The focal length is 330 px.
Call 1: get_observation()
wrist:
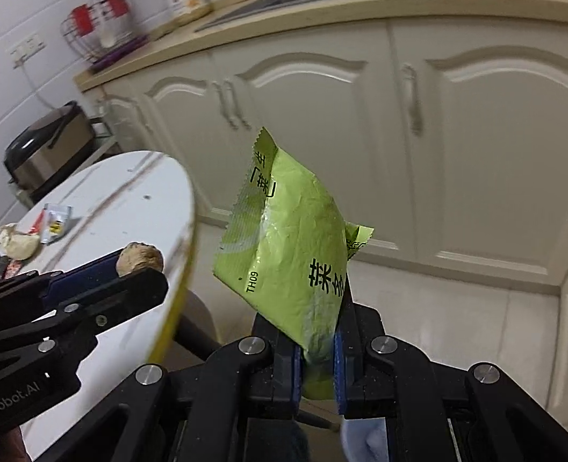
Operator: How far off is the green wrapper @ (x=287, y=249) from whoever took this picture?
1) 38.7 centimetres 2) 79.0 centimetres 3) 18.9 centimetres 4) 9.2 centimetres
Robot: 4) 9.2 centimetres
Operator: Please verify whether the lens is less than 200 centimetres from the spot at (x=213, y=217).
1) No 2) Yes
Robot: 2) Yes
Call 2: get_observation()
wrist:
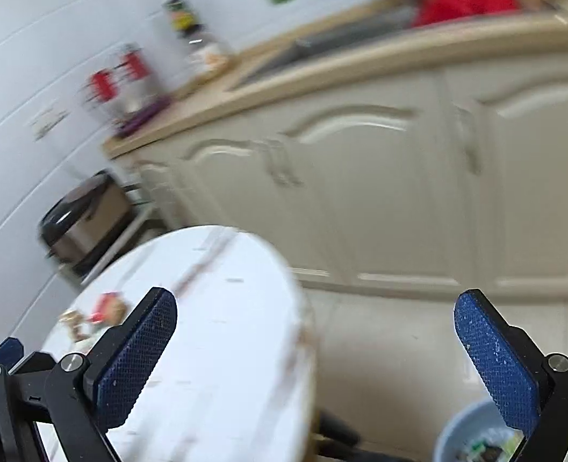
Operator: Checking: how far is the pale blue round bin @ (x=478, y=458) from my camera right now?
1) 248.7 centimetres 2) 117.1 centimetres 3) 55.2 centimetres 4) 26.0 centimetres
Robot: 3) 55.2 centimetres
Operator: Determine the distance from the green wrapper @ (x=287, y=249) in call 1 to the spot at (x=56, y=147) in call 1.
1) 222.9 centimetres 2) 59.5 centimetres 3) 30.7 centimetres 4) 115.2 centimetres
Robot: 4) 115.2 centimetres
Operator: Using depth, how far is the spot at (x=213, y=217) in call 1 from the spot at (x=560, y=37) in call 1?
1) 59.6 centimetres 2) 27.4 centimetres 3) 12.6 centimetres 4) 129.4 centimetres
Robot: 4) 129.4 centimetres
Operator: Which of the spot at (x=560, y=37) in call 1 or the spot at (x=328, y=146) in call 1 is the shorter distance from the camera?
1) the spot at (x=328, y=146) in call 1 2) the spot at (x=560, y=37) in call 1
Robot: 2) the spot at (x=560, y=37) in call 1
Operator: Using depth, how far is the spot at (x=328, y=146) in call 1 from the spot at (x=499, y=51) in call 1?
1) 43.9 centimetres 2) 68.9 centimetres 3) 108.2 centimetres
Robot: 1) 43.9 centimetres
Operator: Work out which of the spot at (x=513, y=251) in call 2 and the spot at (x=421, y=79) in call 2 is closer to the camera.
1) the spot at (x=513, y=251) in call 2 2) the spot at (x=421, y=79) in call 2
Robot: 2) the spot at (x=421, y=79) in call 2
